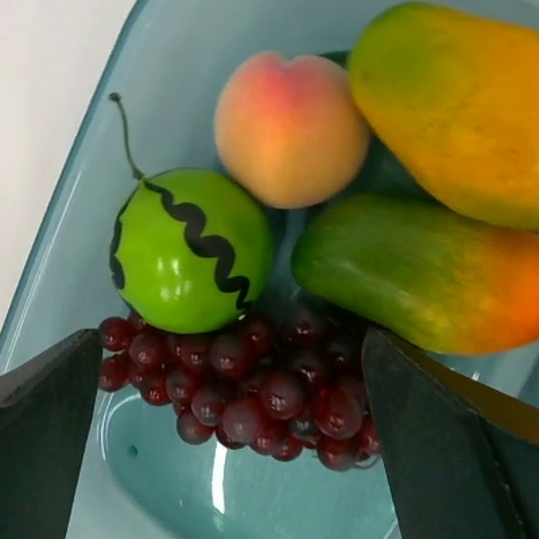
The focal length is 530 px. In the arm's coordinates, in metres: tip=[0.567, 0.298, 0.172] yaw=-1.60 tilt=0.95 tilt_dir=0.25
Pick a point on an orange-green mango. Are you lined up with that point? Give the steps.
Orange-green mango: at (460, 284)
Where the gripper would land, going straight down: (319, 316)
Error right in the image ~ 0.064 m
Error up in the image ~ 0.015 m
Image right, in the arm's axes = (cos(yaw), sin(yaw)) = (cos(-1.60), sin(-1.60)) = (-0.029, -1.000)
Image up, in the arm's axes = (-sin(yaw), cos(yaw)) = (1.000, -0.029)
Move = error right * image right + error up * image up = 0.064 * (-0.029, -1.000) + 0.015 * (1.000, -0.029) = (0.013, -0.064) m
Goal = tip + move = (0.567, 0.298) + (0.013, -0.064) = (0.580, 0.234) m
Length of the move = sqrt(0.013**2 + (-0.064)**2) = 0.065 m
Lined up (within 0.02 m)? 0.065 >= 0.02, so no
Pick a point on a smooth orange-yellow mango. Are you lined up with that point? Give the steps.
Smooth orange-yellow mango: at (495, 116)
Where the gripper would land, going straight down: (319, 316)
Error right in the image ~ 0.075 m
Error up in the image ~ 0.072 m
Image right, in the arm's axes = (cos(yaw), sin(yaw)) = (cos(-1.60), sin(-1.60)) = (-0.029, -1.000)
Image up, in the arm's axes = (-sin(yaw), cos(yaw)) = (1.000, -0.029)
Move = error right * image right + error up * image up = 0.075 * (-0.029, -1.000) + 0.072 * (1.000, -0.029) = (0.070, -0.077) m
Goal = tip + move = (0.567, 0.298) + (0.070, -0.077) = (0.637, 0.221) m
Length of the move = sqrt(0.070**2 + (-0.077)**2) = 0.104 m
Lined up (within 0.02 m)? 0.104 >= 0.02, so no
